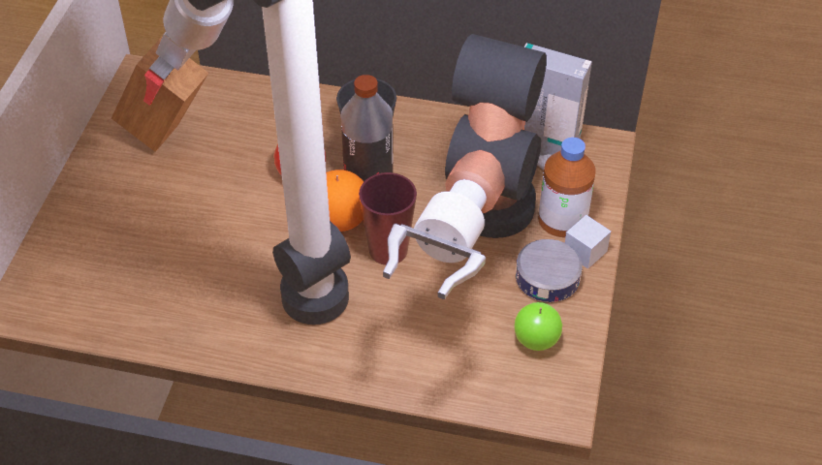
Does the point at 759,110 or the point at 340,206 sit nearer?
the point at 340,206

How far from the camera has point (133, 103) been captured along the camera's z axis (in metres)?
1.697

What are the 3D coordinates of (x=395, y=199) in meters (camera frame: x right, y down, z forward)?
(-0.021, -0.044, 1.634)

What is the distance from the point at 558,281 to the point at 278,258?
0.359 meters

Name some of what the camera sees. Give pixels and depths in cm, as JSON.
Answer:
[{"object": "cup", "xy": [387, 200], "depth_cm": 163.7}]

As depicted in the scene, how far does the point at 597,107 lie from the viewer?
2207mm

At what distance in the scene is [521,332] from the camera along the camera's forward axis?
1534mm

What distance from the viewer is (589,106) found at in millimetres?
2209

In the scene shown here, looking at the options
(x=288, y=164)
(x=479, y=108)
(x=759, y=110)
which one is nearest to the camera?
(x=288, y=164)

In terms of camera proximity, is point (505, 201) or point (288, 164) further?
point (505, 201)

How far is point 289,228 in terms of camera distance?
1489 millimetres

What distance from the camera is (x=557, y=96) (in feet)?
5.527

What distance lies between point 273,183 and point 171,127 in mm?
161

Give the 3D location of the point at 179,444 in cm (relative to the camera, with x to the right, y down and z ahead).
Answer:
(-23.8, 21.8, 127.9)

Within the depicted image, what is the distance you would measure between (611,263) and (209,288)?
1.746ft

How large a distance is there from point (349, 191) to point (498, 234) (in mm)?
211

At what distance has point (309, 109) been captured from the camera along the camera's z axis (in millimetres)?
1333

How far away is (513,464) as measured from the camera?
7.623ft
